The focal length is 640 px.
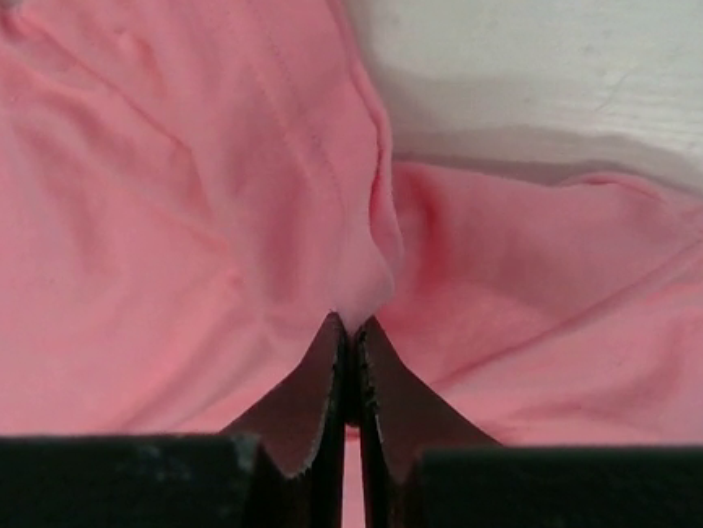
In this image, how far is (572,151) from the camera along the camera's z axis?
6.77 inches

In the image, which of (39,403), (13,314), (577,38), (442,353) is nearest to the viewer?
(577,38)

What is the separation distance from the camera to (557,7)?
0.154 m

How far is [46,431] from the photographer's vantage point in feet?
0.872

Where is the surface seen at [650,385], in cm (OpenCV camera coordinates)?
(9.5, 3.9, 20.2)

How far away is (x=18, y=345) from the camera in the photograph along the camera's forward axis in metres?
0.242

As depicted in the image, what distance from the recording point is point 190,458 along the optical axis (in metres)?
0.034

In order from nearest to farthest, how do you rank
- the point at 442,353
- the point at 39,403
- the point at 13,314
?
the point at 442,353, the point at 13,314, the point at 39,403

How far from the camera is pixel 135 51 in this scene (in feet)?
0.582

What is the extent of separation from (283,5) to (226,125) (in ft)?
0.120

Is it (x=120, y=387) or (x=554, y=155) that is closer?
(x=554, y=155)

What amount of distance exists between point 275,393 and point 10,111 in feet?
0.468

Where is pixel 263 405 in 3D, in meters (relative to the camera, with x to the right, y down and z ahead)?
(-0.013, 0.020, 0.094)

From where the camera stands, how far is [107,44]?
0.582 ft

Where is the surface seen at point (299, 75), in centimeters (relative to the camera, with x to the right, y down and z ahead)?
(-1.4, -5.0, 16.9)

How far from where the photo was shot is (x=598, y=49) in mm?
158

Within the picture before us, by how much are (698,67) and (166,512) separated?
0.554 feet

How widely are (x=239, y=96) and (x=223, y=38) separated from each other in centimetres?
1.6

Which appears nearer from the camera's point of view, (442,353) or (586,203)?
(586,203)

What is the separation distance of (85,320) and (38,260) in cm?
2.7

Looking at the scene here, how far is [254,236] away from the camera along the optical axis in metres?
0.191

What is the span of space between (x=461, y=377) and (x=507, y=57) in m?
0.102
